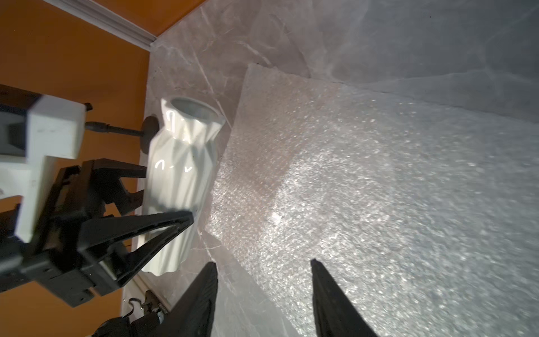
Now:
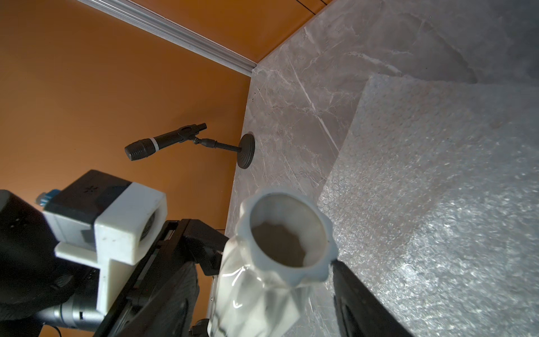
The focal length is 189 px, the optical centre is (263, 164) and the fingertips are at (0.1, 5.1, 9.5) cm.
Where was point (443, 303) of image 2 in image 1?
[294, 233]
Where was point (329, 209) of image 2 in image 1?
[227, 182]
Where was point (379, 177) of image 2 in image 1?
[259, 151]
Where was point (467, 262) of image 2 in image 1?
[304, 202]
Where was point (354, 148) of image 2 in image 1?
[242, 127]
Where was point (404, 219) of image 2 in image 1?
[273, 180]
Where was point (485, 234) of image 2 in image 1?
[313, 181]
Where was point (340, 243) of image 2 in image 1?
[236, 208]
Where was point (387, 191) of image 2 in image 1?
[264, 161]
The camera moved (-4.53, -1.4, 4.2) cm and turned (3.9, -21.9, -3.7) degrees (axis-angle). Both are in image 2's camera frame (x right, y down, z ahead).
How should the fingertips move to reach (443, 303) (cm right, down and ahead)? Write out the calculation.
Same point in image 1: (294, 233)
Lens distortion: small
Without the rotation = (294, 233) rotated by (-3.9, 21.9, 3.7) degrees = (374, 265)
Parallax in x = 374 - 443 = -69 px
Pixels from centre = 374 - 263 = 111 px
Depth = (focal length * move right - pixels from centre * move ahead) / parallax = (189 * (-4.53) - 111 * 4.2) / (-69) = (-856.17 - 466.2) / (-69) = -1322.37 / (-69) = 19.2 cm
Right of the camera ≈ 18.3 cm
Down from the camera ≈ 13.2 cm
Offset = (right, down, depth) - fingertips = (18.3, 13.2, 19.2) - (0.1, 5.1, 9.5) = (18.2, 8.1, 9.7) cm
Would the fingertips close on that exact spot? no
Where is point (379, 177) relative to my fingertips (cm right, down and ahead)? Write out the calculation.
Same point in image 1: (259, 151)
Lens distortion: small
Without the rotation = (259, 151) rotated by (-3.9, 21.9, 3.7) degrees = (335, 166)
Parallax in x = 335 - 379 = -44 px
Pixels from centre = 335 - 263 = 72 px
Depth = (focal length * move right - pixels from centre * move ahead) / parallax = (189 * (-4.53) - 72 * 4.2) / (-44) = (-856.17 - 302.4) / (-44) = -1158.57 / (-44) = 26.3 cm
Right of the camera = (x - centre x) * depth / focal length = (379 - 263) * 26.3 / 189 = 16.1 cm
Down from the camera = (y - centre y) * depth / focal length = (177 - 164) * 26.3 / 189 = 1.8 cm
Offset = (right, down, depth) - fingertips = (16.1, 1.8, 26.3) - (0.1, 5.1, 9.5) = (16.0, -3.3, 16.8) cm
Would the fingertips close on that exact spot? no
